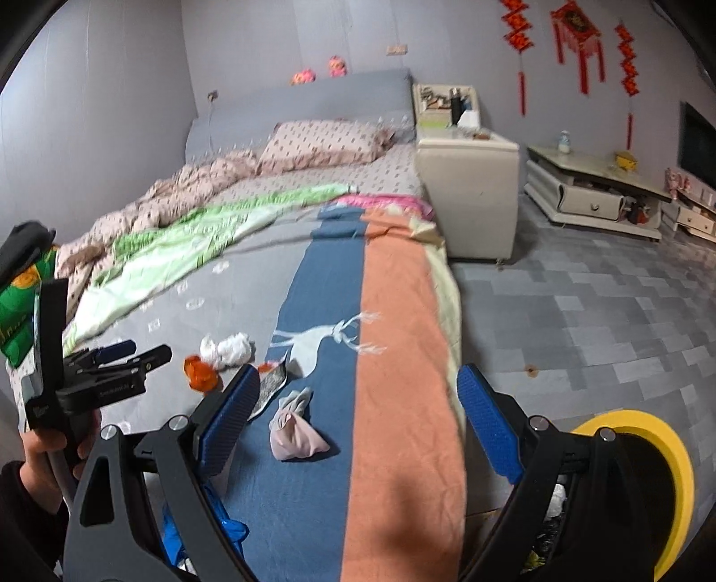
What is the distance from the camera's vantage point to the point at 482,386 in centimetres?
9.4

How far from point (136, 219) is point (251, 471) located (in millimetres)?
1449

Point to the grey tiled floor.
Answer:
(604,314)

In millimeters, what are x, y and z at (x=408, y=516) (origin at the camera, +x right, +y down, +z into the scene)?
(43, 199, 179)

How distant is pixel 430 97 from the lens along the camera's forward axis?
5.023 feet

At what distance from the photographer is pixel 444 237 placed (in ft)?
3.999

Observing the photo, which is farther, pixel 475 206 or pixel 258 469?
pixel 475 206

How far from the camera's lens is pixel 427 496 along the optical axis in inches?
7.67

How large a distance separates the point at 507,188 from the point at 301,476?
1.214m

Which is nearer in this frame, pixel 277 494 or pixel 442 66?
pixel 277 494

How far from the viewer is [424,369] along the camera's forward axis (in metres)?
0.307

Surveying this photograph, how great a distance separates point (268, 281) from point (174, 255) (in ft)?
1.367

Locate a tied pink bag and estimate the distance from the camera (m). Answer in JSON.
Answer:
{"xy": [293, 437], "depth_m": 0.219}

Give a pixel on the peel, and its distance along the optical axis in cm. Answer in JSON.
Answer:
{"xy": [202, 374], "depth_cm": 31.9}

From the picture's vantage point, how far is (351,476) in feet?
0.698

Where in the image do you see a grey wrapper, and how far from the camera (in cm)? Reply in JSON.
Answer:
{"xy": [273, 385], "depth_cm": 30.2}

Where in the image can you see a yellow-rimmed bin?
(649, 475)

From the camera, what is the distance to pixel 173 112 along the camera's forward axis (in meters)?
1.655

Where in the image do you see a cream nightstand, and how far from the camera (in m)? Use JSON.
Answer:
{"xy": [470, 179], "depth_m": 1.019}

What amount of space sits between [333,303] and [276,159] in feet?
4.642

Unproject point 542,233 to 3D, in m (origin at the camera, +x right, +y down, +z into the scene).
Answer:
(1.170, -0.371, 1.454)

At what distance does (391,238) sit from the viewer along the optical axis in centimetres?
53.5

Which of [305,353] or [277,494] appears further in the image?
[305,353]
